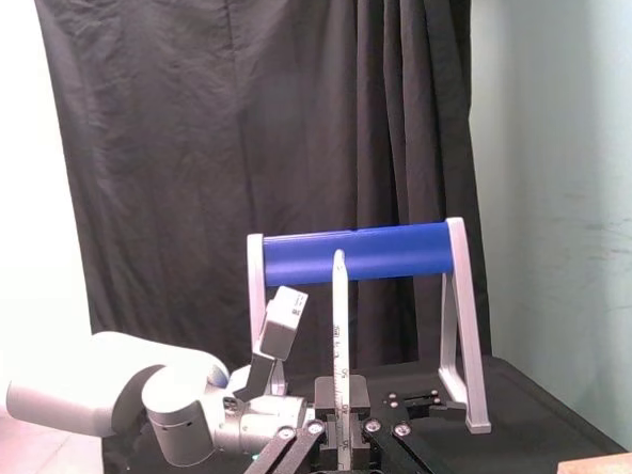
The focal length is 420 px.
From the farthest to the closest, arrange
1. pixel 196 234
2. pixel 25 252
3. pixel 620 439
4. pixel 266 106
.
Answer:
1. pixel 25 252
2. pixel 196 234
3. pixel 266 106
4. pixel 620 439

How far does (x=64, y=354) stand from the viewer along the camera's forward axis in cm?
41.9

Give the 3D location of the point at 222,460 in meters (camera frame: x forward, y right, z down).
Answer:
(0.541, -0.121, 0.290)

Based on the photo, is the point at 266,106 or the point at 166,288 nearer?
the point at 266,106

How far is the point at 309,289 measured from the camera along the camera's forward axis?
1231mm

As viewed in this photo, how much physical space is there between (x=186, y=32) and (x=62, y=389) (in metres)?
1.212

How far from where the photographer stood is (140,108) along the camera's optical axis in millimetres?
1375

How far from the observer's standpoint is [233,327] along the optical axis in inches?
53.57

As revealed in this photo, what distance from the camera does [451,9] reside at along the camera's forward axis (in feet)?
3.237

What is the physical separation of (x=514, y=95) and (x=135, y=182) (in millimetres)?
1185

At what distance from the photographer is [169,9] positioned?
1310 millimetres

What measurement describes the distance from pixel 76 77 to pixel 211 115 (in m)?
0.545

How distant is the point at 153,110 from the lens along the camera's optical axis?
1.363 metres

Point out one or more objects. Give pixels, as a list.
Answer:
- thermometer [340, 338]

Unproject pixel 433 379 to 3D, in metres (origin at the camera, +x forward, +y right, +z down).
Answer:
(0.697, 0.196, 0.237)

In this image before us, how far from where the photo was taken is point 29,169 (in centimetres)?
149.6

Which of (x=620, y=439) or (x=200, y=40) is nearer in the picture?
(x=620, y=439)

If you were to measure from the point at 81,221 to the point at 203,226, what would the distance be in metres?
0.462
